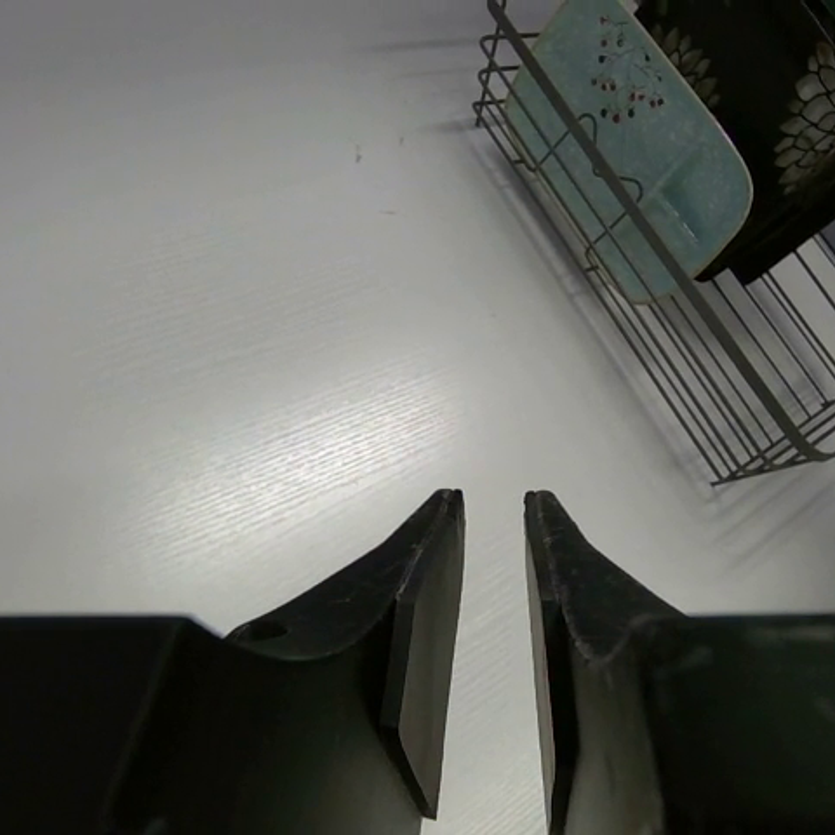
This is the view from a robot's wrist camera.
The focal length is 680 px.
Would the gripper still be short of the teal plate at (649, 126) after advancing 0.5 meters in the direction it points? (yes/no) No.
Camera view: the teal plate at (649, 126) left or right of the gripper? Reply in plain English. Right, that's it.
